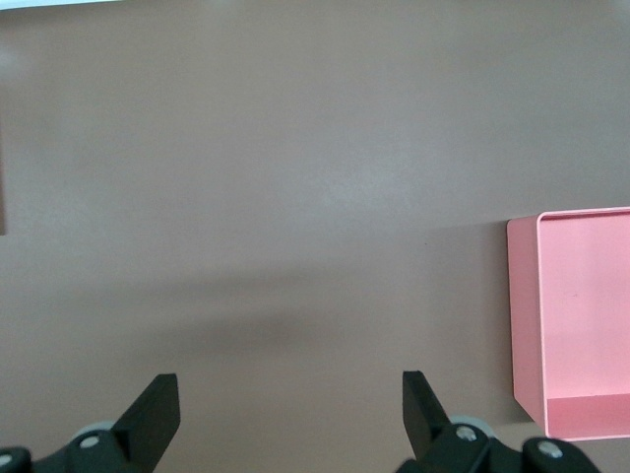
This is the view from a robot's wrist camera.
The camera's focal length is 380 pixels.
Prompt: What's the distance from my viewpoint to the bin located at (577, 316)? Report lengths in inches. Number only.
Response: 24.3

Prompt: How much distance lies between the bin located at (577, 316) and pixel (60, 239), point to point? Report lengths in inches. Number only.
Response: 33.1

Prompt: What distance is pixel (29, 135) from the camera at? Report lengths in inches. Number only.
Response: 23.3

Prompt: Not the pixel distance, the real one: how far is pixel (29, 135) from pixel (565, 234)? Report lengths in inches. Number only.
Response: 34.1

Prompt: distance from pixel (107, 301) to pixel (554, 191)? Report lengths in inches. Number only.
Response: 29.0

